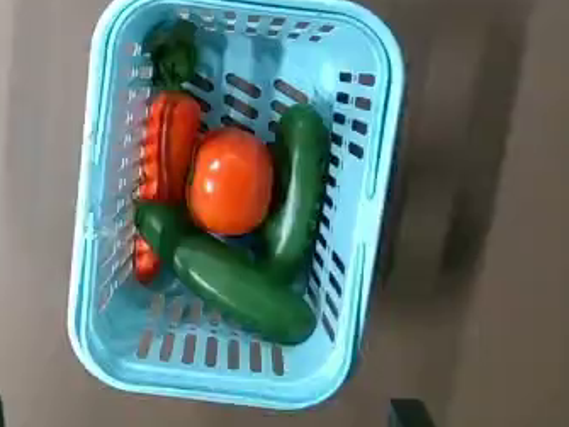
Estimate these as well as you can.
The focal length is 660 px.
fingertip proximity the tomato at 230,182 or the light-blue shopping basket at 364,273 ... the light-blue shopping basket
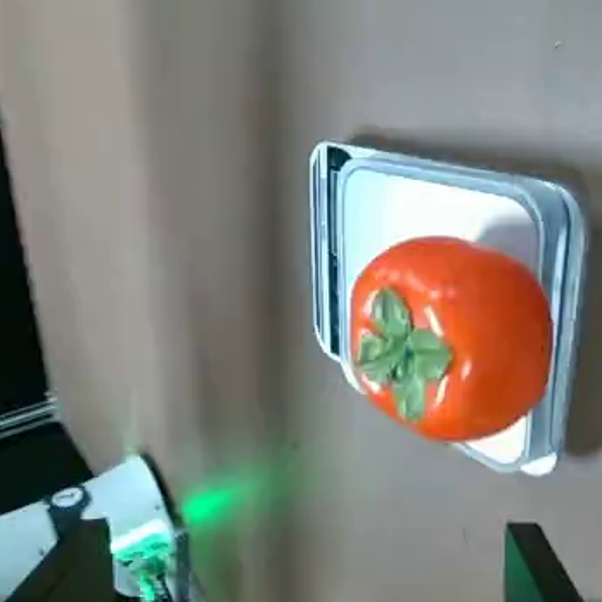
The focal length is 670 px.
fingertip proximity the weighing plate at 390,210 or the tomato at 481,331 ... the tomato
